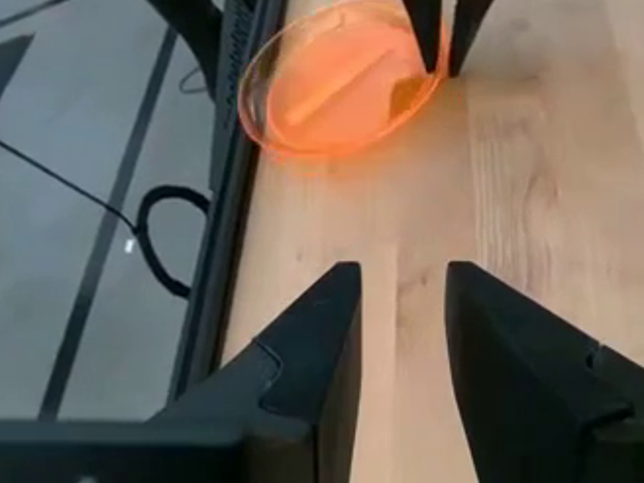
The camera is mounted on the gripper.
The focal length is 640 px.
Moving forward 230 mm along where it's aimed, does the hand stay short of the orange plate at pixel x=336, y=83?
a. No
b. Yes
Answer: b. Yes
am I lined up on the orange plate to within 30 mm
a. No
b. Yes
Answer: a. No
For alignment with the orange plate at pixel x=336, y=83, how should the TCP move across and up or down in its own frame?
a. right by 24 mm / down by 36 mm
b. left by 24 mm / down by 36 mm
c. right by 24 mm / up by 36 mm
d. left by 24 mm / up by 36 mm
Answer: b. left by 24 mm / down by 36 mm
